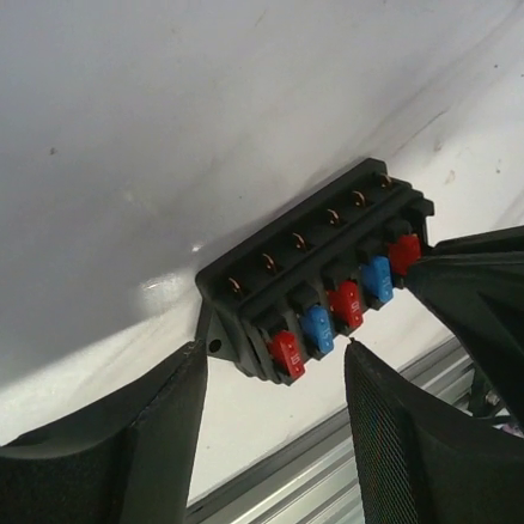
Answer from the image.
The gap between the jaw tips and the small red fuse @ x=407, y=250 is about 0.068 meters.
